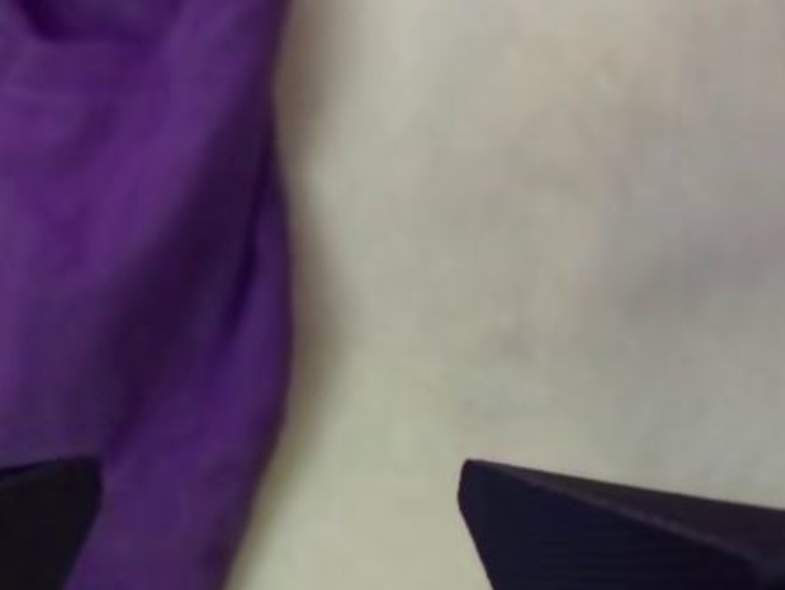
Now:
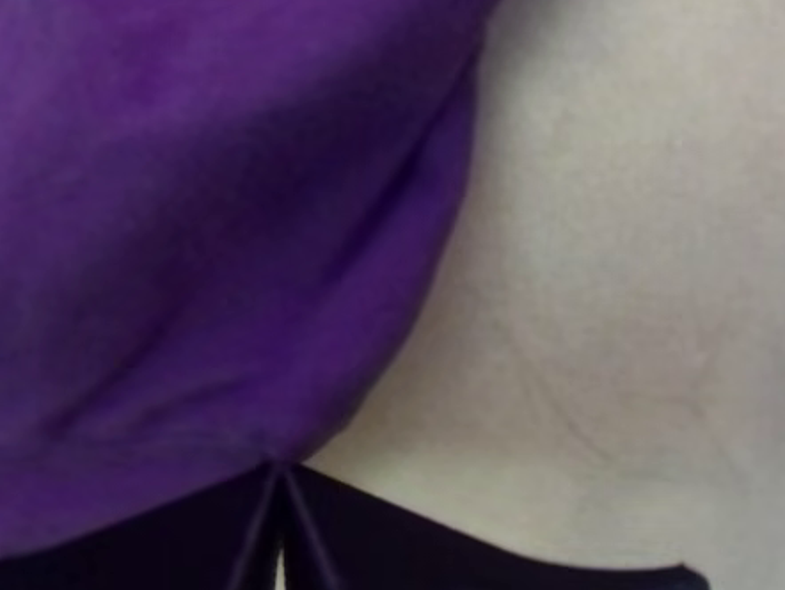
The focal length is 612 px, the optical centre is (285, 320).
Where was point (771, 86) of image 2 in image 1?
[504, 98]
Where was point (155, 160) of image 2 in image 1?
[102, 287]
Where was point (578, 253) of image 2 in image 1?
[387, 270]
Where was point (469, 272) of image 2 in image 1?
[319, 304]
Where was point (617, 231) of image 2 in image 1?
[411, 247]
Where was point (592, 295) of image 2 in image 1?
[408, 295]
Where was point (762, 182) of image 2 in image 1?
[516, 173]
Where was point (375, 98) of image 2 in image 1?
[217, 214]
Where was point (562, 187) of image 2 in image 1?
[362, 229]
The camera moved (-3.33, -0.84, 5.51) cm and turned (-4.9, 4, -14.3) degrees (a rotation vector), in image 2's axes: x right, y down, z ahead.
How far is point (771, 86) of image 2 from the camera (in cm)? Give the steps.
Same point in image 1: (504, 98)
Lens distortion: too large to triangulate
Depth by eye: about 8.1 cm
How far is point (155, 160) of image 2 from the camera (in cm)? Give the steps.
Same point in image 1: (102, 287)
Lens distortion: small
With the camera's turn undone = (102, 287) rotated by (4.9, -4, 14.3) degrees = (73, 182)
Shift in x = 73 - 155 = -82 px
Pixels from centre = 73 - 285 = -212 px
Depth = (focal length * move right - pixels from centre * move ahead) / shift = (612 * (-3.33) - (-212) * 5.51) / (-82) = (-2037.96 - (-1168.12)) / (-82) = -869.84 / (-82) = 10.6 cm
